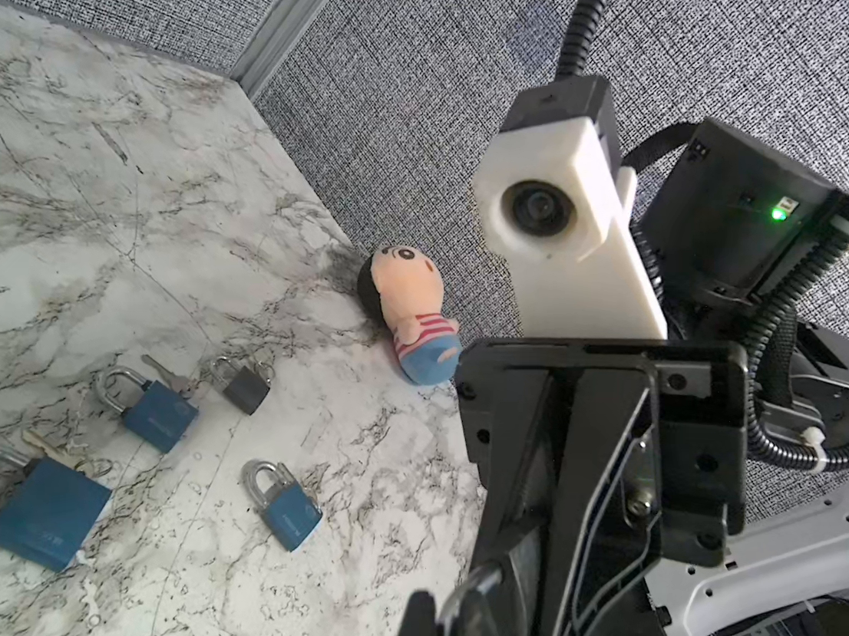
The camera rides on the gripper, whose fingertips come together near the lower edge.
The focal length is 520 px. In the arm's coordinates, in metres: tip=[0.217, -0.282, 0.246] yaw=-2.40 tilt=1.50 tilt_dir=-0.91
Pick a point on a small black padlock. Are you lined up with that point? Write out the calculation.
Small black padlock: pixel (247, 383)
Spot straight below the gripper: (437, 625)
Gap right in the image ≈ 0.015 m, after correcting for the viewing angle (in raw pixels, the point is left of the landing spot)
Gap up in the image ≈ 0.279 m
Image right, in the arm's axes = (cos(yaw), sin(yaw)) = (cos(-2.40), sin(-2.40)) = (-0.737, -0.675)
Image up, in the arm's axes = (-sin(yaw), cos(yaw)) = (0.675, -0.737)
Move = gap right × image right + gap up × image up = 0.015 × (-0.737, -0.675) + 0.279 × (0.675, -0.737) = (0.177, -0.216) m
Target = tip + move = (0.217, -0.282) + (0.177, -0.216) = (0.394, -0.498) m
Distance to move = √(0.177² + (-0.216)²) = 0.279 m
Lined up (within 0.02 m)? 0.279 ≥ 0.02, so no
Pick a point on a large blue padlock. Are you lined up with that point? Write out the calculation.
Large blue padlock: pixel (43, 524)
Spot straight below the gripper: (437, 625)
Gap right in the image ≈ -0.048 m
Gap up in the image ≈ 0.116 m
Image right, in the arm's axes = (cos(yaw), sin(yaw)) = (cos(-2.40), sin(-2.40)) = (-0.737, -0.675)
Image up, in the arm's axes = (-sin(yaw), cos(yaw)) = (0.675, -0.737)
Move = gap right × image right + gap up × image up = -0.048 × (-0.737, -0.675) + 0.116 × (0.675, -0.737) = (0.114, -0.053) m
Target = tip + move = (0.217, -0.282) + (0.114, -0.053) = (0.331, -0.335) m
Distance to move = √(0.114² + (-0.053)²) = 0.126 m
Lined up (within 0.02 m)? 0.126 ≥ 0.02, so no
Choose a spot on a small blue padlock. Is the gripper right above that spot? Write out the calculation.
Small blue padlock: pixel (289, 512)
Spot straight below the gripper: (437, 625)
Gap right in the image ≈ 0.079 m, after correcting for the viewing angle (in raw pixels, the point is left of the landing spot)
Gap up in the image ≈ 0.196 m
Image right, in the arm's axes = (cos(yaw), sin(yaw)) = (cos(-2.40), sin(-2.40)) = (-0.737, -0.675)
Image up, in the arm's axes = (-sin(yaw), cos(yaw)) = (0.675, -0.737)
Move = gap right × image right + gap up × image up = 0.079 × (-0.737, -0.675) + 0.196 × (0.675, -0.737) = (0.074, -0.198) m
Target = tip + move = (0.217, -0.282) + (0.074, -0.198) = (0.291, -0.480) m
Distance to move = √(0.074² + (-0.198)²) = 0.211 m
Lined up (within 0.02 m)? 0.211 ≥ 0.02, so no
